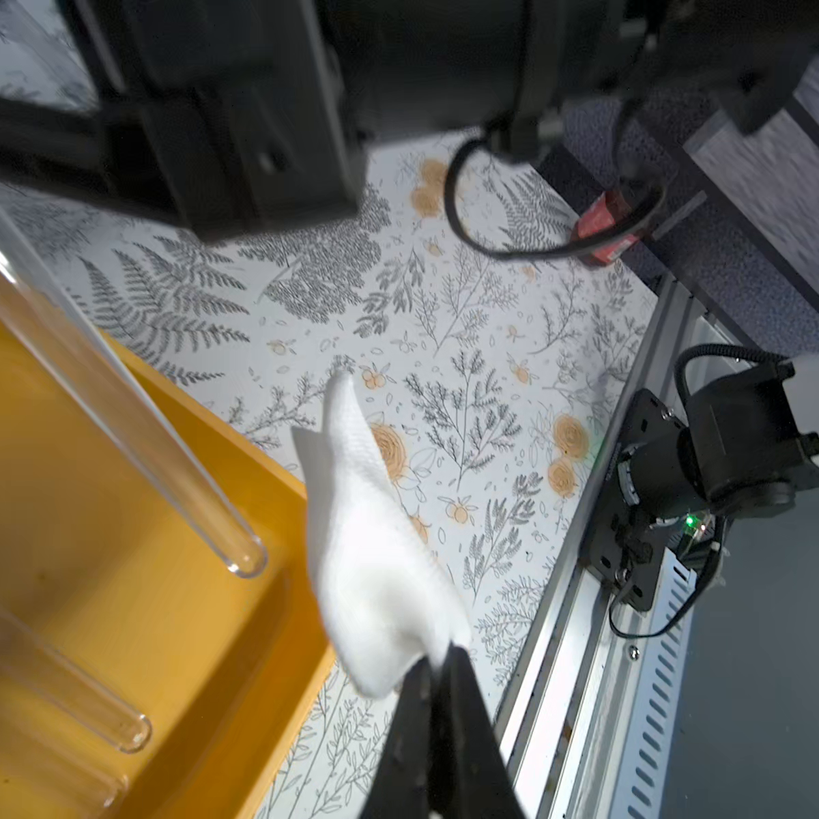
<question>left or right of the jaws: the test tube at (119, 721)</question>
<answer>Hmm, left.</answer>
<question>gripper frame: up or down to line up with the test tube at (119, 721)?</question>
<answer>It's down in the gripper's frame.</answer>
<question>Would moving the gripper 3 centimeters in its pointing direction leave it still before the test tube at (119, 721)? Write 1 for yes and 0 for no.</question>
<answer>1</answer>
